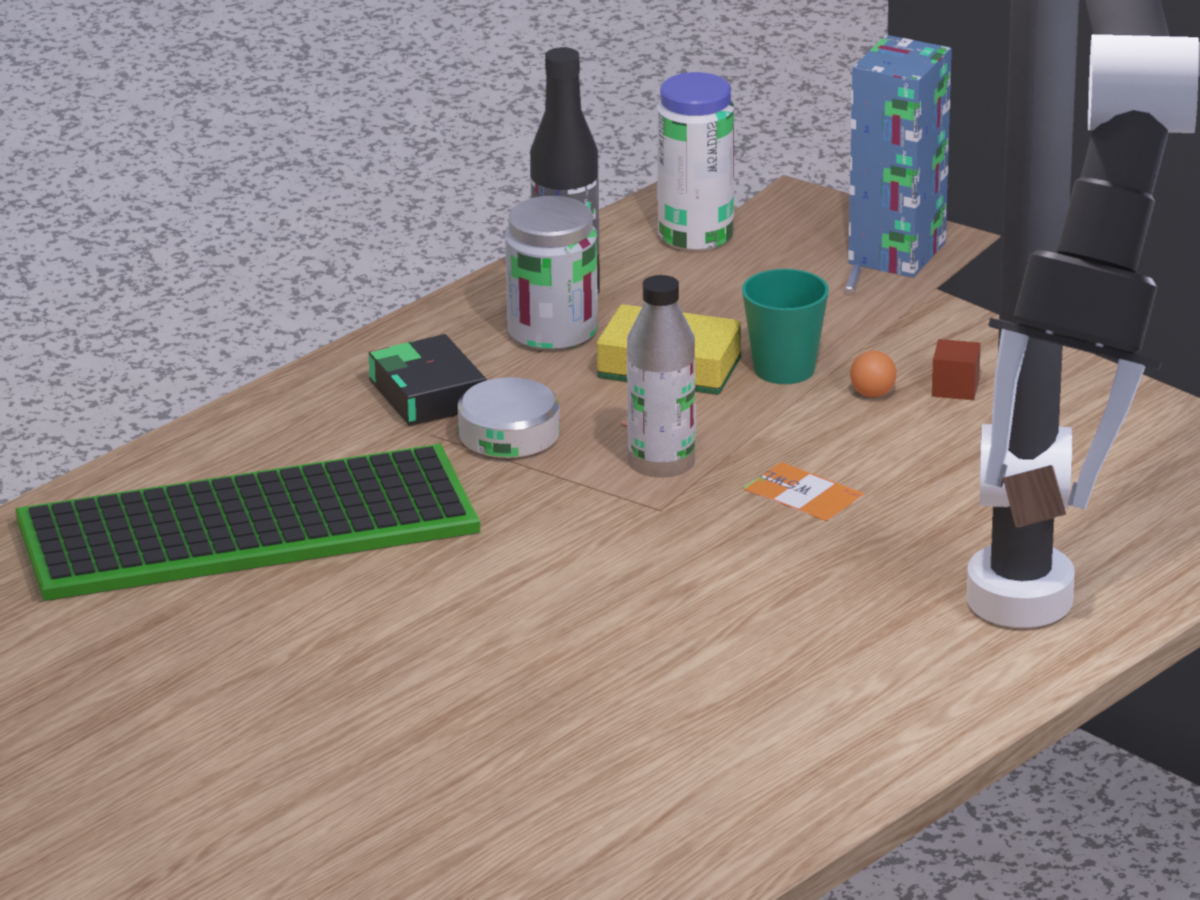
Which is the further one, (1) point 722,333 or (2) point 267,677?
(1) point 722,333

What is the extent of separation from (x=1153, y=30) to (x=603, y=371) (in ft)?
3.220

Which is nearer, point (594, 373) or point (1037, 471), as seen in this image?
point (1037, 471)

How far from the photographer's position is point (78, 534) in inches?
142.42

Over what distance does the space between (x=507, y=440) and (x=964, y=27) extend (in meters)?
0.827

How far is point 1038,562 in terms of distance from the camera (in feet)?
11.483

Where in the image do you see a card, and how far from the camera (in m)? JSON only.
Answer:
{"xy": [804, 491], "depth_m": 3.694}

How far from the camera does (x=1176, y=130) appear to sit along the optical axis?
2.957 meters

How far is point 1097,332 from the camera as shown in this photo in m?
2.936

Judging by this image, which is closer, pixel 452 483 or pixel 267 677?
pixel 267 677

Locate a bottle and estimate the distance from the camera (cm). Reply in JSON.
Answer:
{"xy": [661, 383], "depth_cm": 366.9}

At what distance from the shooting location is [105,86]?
232.36 inches

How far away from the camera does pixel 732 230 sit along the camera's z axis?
4070 millimetres

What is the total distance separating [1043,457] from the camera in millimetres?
3450

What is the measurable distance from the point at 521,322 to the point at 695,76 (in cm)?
30.2

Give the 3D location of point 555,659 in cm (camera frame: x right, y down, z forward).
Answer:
(-3.4, 16.2, 348.1)

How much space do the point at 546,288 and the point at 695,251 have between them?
0.238 m

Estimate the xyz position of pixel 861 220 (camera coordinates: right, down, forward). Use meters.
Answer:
(0.233, -0.205, 4.007)

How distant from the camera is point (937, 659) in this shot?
347.5cm
